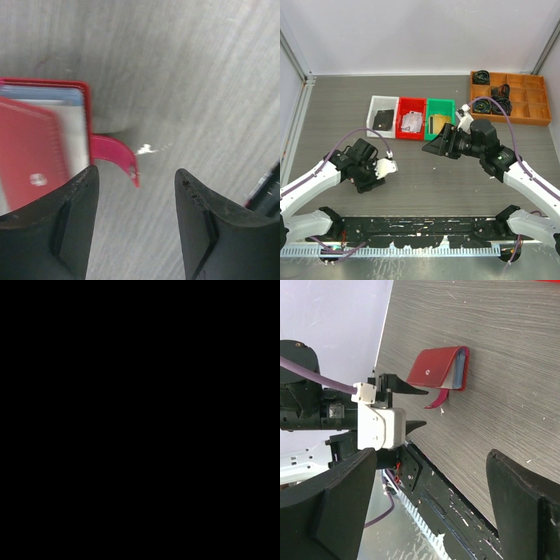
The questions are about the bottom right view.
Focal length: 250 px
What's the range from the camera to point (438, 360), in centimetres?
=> 40.3
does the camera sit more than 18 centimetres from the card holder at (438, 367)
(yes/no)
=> Yes.
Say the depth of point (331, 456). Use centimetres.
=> 48.7
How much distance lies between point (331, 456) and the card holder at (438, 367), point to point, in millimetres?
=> 264
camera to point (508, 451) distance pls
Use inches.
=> 13.4
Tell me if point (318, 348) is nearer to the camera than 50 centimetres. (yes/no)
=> No.
